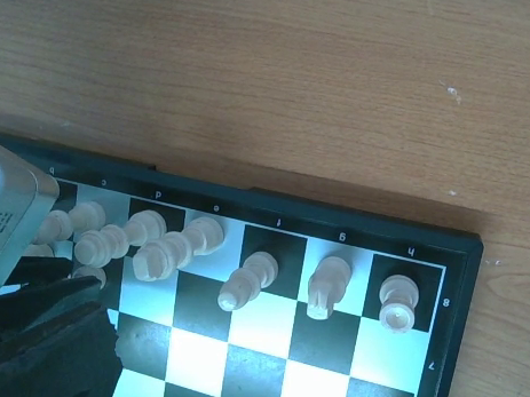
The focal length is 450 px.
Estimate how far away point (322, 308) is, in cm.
17.3
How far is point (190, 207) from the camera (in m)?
0.221
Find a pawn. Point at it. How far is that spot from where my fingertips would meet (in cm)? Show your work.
Where the fingertips would meet: at (332, 335), depth ≈ 9.5 cm
Pawn: at (260, 269), depth ≈ 20.2 cm
Ahead = object depth - fingertip depth = 20.2 - 9.5 = 10.7 cm
Right of the fingertips ≈ -3.1 cm
Down from the fingertips ≈ 0.8 cm
Distance = √(ahead² + right² + down²) = √(10.7² + (-3.1)² + 0.8²) = 11.2 cm
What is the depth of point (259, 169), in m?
0.229
